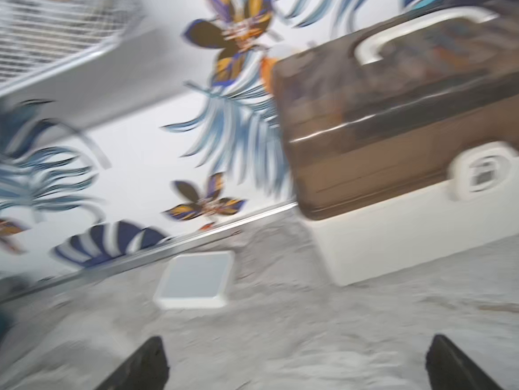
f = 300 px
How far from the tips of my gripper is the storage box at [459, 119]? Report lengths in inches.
8.8
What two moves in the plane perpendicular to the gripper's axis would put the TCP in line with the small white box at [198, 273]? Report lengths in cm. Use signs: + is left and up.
(14.6, -20.7)
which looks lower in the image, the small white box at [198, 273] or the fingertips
the fingertips
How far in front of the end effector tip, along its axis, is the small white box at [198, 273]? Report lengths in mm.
262
